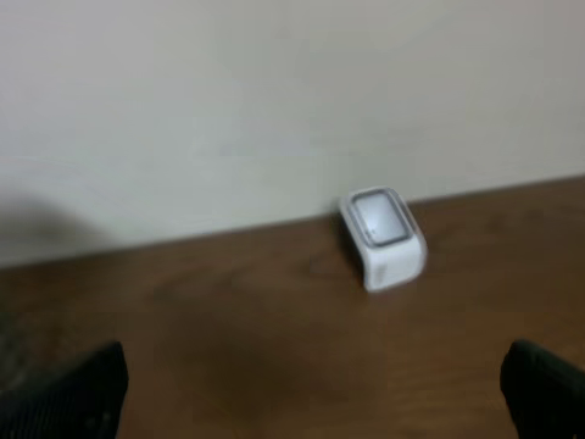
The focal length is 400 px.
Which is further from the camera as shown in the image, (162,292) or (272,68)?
(162,292)

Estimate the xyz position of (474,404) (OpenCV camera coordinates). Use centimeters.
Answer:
(20.6, 20.9, 43.3)

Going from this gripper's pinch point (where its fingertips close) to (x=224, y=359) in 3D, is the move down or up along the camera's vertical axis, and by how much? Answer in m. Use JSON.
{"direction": "down", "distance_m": 0.131}

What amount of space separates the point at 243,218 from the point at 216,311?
15.9cm

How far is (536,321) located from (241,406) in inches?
15.73

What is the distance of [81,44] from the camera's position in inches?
16.42

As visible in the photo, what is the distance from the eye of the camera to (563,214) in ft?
2.231

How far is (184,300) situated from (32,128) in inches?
10.61

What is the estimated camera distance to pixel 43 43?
40.9cm

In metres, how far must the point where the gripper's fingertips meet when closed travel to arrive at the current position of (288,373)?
0.391

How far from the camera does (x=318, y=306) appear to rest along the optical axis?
1.732 feet

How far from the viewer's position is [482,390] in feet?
1.456

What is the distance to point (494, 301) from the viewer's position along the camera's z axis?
537 mm

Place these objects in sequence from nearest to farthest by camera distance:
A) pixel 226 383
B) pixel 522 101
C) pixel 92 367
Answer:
pixel 92 367 < pixel 226 383 < pixel 522 101

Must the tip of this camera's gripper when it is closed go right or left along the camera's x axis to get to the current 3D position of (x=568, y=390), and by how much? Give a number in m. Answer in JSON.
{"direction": "right", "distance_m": 0.045}

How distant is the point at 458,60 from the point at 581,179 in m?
0.450

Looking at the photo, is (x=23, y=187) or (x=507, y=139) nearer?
(x=23, y=187)

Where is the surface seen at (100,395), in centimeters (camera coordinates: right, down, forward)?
(-4.1, 3.8, 8.7)

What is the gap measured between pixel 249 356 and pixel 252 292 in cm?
9.5

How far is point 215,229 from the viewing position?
2.042 ft

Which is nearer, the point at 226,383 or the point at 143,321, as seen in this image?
the point at 226,383

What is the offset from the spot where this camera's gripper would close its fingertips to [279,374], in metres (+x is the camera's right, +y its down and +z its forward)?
(-0.018, 0.145, 0.362)

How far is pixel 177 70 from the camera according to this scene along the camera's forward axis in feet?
1.490

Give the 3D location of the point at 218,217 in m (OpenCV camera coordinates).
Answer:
(-0.111, -0.003, 0.607)

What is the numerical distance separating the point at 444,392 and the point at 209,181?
1.320ft

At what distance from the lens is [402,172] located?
0.637 m

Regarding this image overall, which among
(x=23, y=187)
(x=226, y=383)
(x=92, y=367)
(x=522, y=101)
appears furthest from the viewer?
(x=522, y=101)
